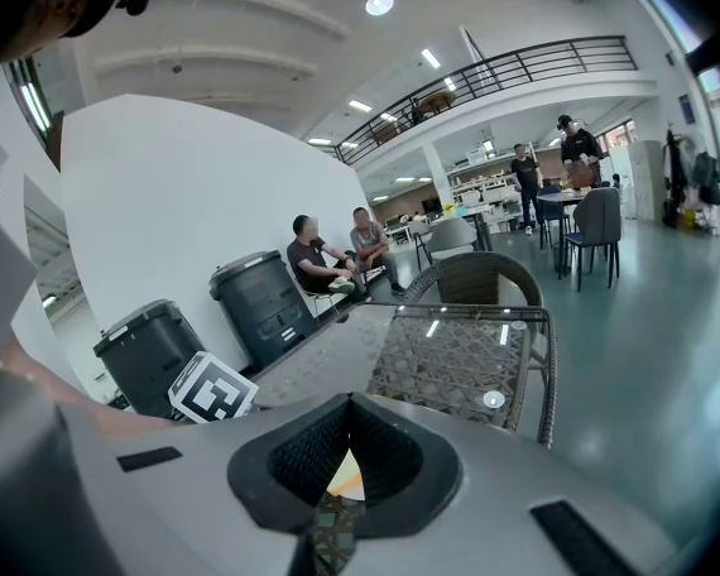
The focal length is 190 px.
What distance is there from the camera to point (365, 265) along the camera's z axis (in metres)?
2.345

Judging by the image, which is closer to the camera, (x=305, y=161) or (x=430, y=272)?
(x=430, y=272)

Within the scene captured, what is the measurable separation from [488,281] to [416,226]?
93.80 inches

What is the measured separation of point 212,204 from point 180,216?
33.5 cm

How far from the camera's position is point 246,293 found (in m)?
1.154

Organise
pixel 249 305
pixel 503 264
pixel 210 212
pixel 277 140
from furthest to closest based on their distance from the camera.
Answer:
pixel 277 140 > pixel 210 212 > pixel 249 305 > pixel 503 264

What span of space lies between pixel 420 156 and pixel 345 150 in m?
2.073

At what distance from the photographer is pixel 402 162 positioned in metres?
4.496

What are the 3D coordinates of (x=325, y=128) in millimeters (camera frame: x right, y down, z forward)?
(-900, -4433, 4426)

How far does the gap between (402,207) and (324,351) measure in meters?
6.831

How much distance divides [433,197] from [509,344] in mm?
6625

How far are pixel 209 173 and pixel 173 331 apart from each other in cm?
161.6

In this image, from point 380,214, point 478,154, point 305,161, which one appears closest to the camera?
point 305,161

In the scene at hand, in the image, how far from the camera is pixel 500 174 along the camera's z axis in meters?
3.306

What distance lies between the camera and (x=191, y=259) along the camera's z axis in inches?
52.05

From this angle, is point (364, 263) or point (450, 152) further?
point (450, 152)

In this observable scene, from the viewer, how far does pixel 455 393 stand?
0.870 ft

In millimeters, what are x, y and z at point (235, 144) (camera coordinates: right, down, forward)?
(-1384, -1666, 1665)

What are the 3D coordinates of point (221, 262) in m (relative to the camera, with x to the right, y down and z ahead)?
(-1.262, -0.255, 1.512)

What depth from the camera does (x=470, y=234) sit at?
155.3cm

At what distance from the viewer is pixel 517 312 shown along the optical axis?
0.366 metres

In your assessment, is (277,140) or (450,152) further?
(450,152)

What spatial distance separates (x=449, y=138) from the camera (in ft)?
11.468
